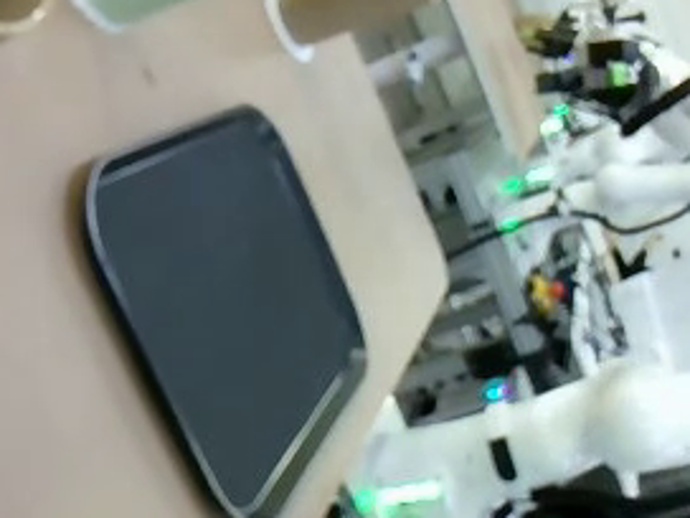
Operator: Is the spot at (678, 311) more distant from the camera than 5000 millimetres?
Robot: Nope
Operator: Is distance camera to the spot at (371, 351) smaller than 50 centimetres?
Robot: Nope
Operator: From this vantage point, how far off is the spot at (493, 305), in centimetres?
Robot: 293.4
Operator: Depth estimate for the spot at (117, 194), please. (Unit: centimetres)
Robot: 57.4
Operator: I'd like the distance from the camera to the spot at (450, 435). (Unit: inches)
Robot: 44.7
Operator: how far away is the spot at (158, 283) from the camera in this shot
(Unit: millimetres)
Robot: 585
